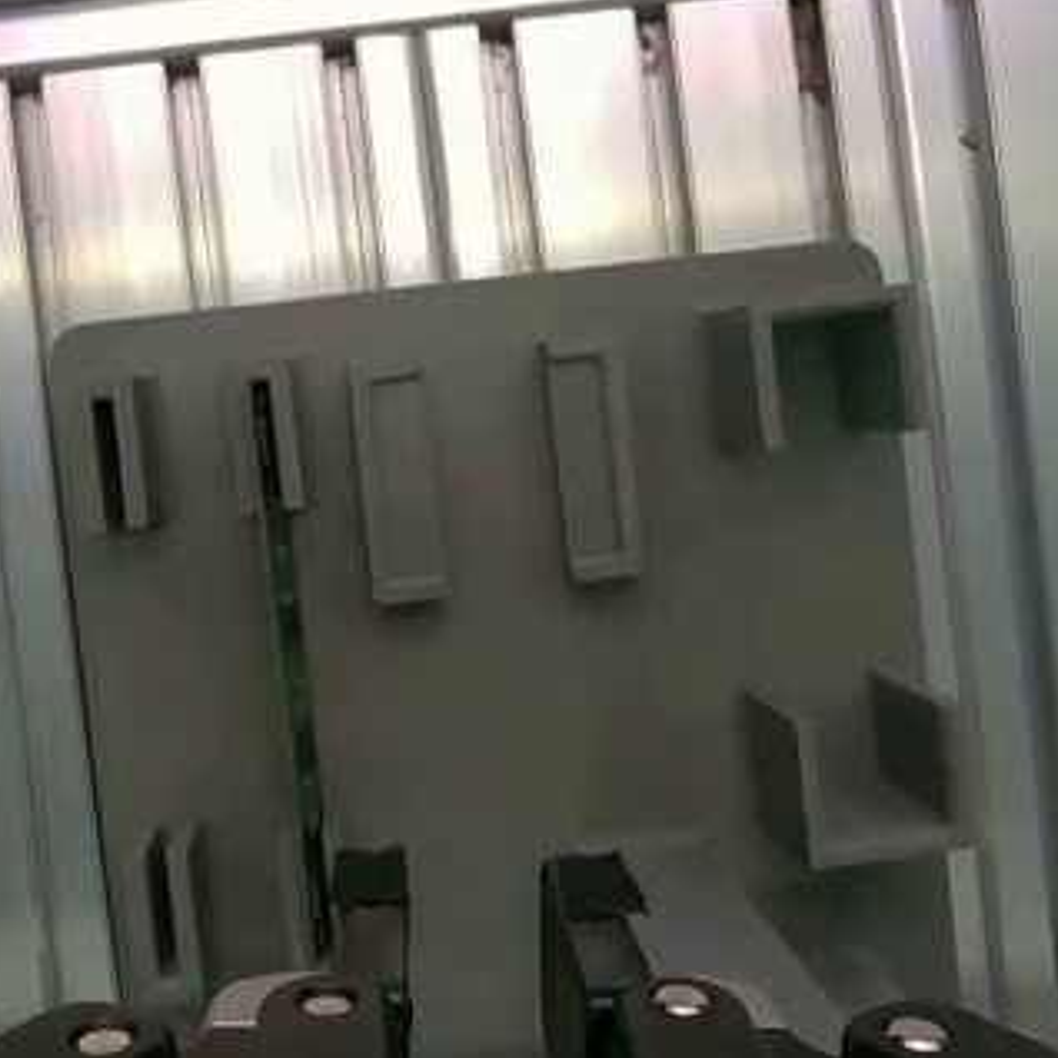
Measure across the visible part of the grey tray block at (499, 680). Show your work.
Physical size ~ 20.4 cm
Opposite edges: (90, 725), (917, 635)
Size in pixels = sqrt((917 - 90)**2 + (725 - 635)**2) = 832 px
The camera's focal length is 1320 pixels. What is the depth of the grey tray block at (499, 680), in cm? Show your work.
Depth = focal length * physical size / size in pixels = 1320 * 20.4 / 832 = 32.4 cm
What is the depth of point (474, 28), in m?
0.331
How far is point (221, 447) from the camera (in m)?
0.320
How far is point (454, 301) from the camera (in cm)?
32.2
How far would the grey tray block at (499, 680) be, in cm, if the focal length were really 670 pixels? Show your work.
Depth = focal length * physical size / size in pixels = 670 * 20.4 / 832 = 16.4 cm
